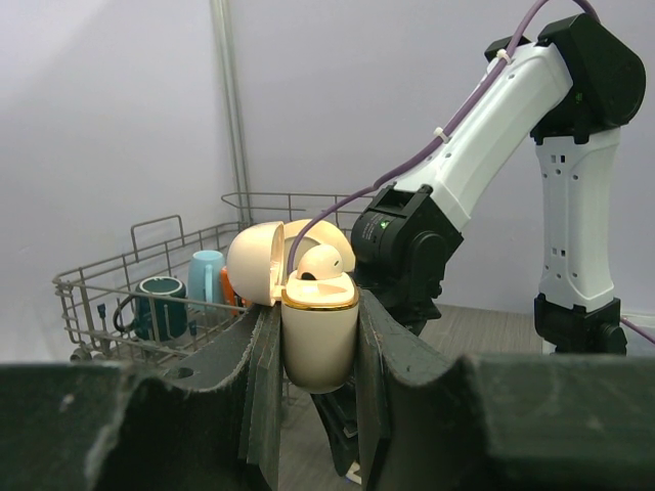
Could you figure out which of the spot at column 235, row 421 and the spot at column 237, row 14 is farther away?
the spot at column 237, row 14

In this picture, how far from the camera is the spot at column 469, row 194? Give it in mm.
~335 mm

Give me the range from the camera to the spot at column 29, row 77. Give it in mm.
~612 mm

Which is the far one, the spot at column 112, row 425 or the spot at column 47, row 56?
the spot at column 47, row 56

